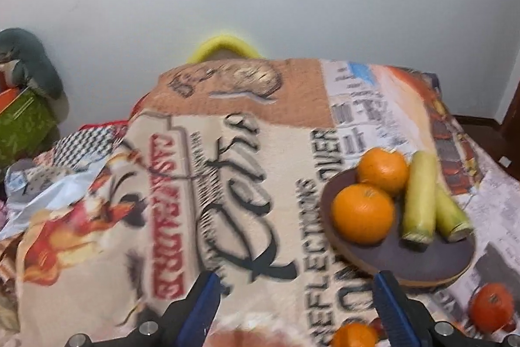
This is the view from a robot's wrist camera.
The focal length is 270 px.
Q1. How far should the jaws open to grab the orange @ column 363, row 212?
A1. The orange @ column 363, row 212: about 6.2 cm.

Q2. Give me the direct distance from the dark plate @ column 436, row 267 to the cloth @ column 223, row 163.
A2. The distance is about 27.9 cm.

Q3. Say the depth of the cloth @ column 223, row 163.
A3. The camera is 32.8 cm from the cloth @ column 223, row 163.

